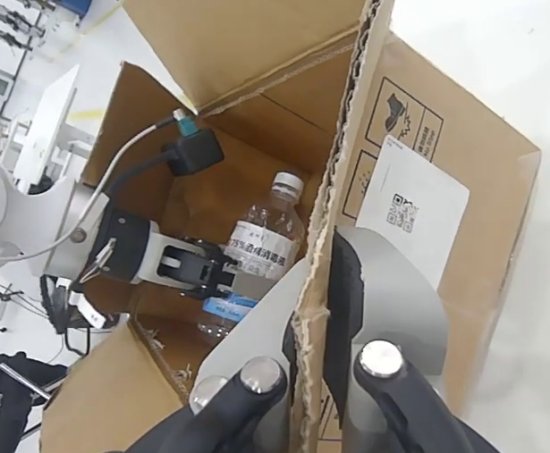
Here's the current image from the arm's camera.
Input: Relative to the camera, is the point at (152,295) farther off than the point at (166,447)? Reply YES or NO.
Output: YES
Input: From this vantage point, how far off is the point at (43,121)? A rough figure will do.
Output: 231cm from the camera.
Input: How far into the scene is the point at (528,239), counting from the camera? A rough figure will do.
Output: Estimated at 31cm.
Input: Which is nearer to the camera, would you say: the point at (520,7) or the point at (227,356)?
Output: The point at (227,356) is closer.
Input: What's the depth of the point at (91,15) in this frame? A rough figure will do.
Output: Somewhere near 539cm.
